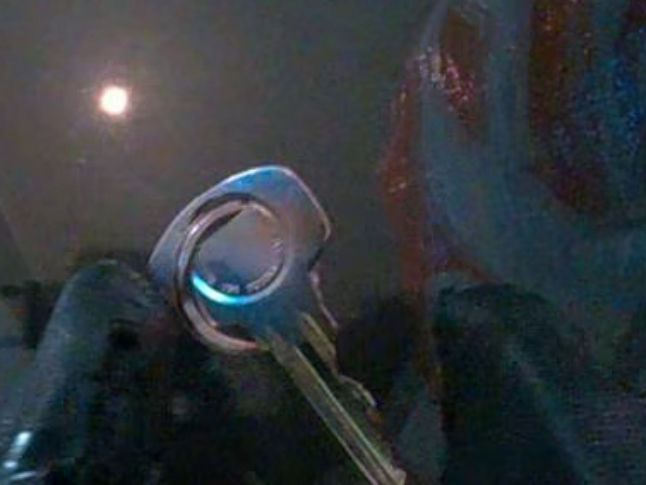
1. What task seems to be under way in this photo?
The gripper seems to be reaching for or handling a small metal object.
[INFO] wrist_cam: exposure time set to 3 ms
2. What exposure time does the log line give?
The log line gives an exposure time of 3 ms.
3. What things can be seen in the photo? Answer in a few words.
A metal key with a ring, dark gripper fingers, a bright spot of light, and shiny bluish and reddish material.
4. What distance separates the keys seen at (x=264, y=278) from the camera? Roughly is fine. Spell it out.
eleven centimetres
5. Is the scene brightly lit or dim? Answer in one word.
Dim
